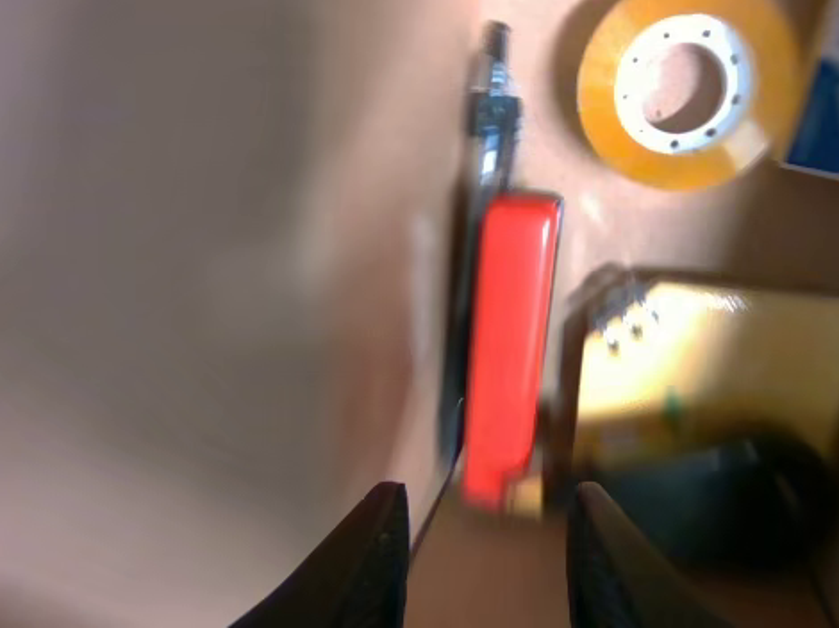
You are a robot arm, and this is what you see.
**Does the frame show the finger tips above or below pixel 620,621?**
above

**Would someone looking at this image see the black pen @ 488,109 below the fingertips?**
no

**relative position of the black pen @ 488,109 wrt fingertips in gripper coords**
0.1 inches to the right, 1.9 inches up and 4.7 inches forward

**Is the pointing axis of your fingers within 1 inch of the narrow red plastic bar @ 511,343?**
yes

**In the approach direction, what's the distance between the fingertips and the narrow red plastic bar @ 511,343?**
2.9 inches

